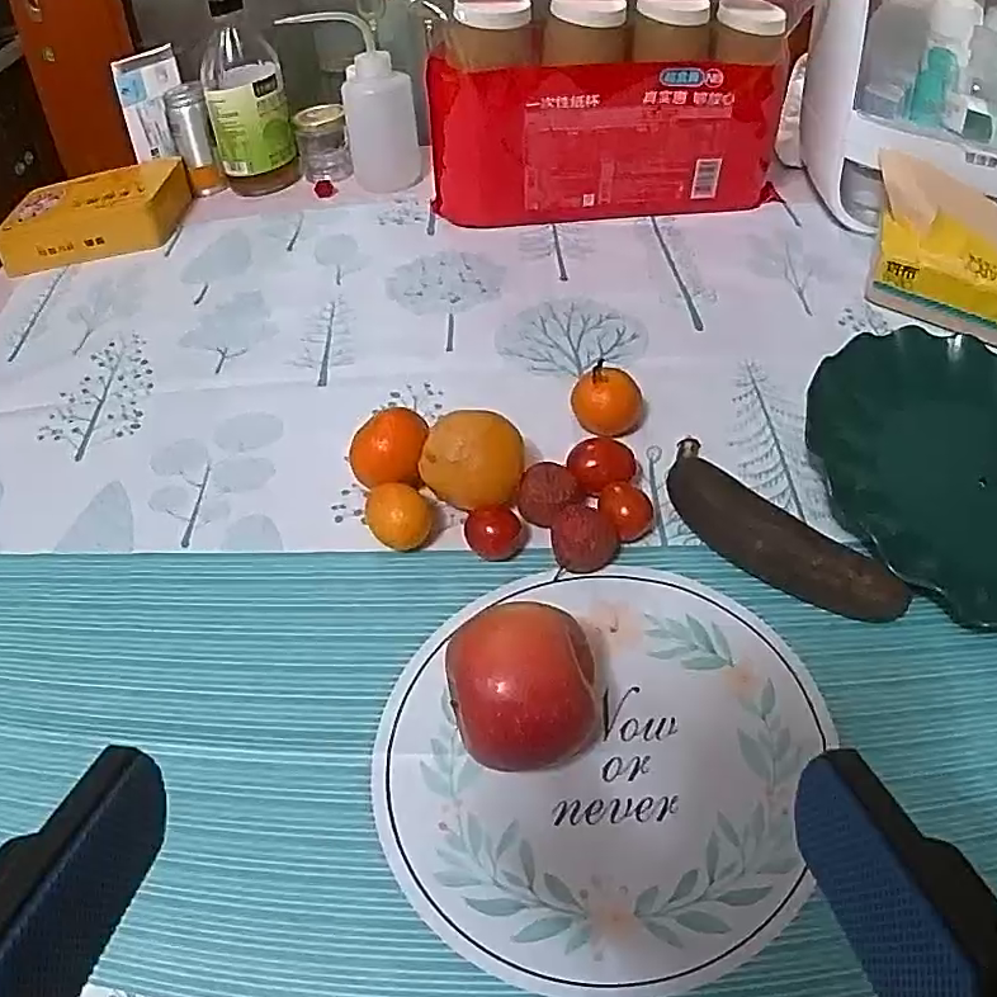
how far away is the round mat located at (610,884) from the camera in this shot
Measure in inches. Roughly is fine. 11in from the camera.
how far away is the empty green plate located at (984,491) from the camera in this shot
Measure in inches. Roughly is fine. 15in from the camera.
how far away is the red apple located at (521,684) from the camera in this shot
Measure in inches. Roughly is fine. 11in from the camera.
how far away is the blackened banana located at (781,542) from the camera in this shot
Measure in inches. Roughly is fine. 14in from the camera.
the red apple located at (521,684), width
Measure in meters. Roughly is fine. About 0.06m, judging by the image.
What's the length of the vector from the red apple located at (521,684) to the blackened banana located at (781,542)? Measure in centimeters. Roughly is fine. 15cm or so.
